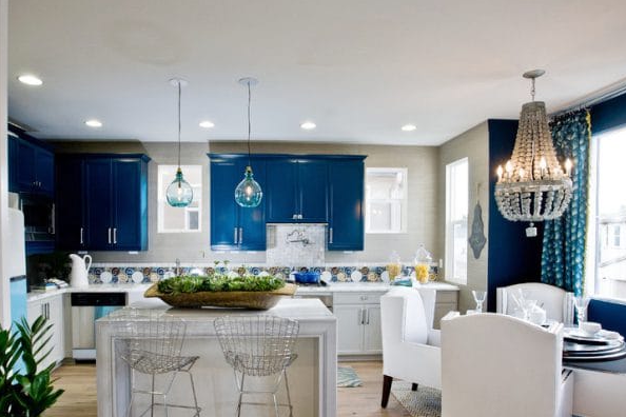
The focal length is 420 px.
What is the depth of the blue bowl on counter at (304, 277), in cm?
512.9
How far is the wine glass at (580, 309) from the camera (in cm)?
306.2
